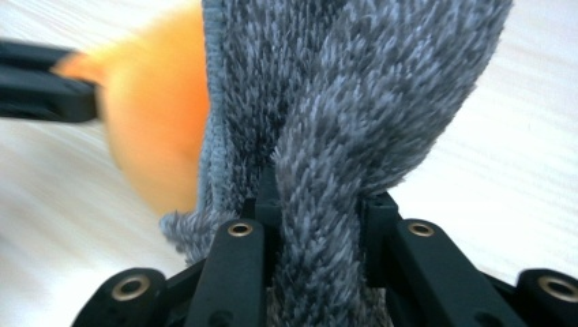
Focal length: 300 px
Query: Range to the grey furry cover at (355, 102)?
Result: Roughly 6.7 cm from the viewpoint.
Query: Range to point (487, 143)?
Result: Roughly 23.8 cm from the viewpoint.
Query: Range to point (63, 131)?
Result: Roughly 25.1 cm from the viewpoint.
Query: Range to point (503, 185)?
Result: Roughly 22.1 cm from the viewpoint.
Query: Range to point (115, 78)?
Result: Roughly 12.7 cm from the viewpoint.
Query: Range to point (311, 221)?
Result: Roughly 7.2 cm from the viewpoint.
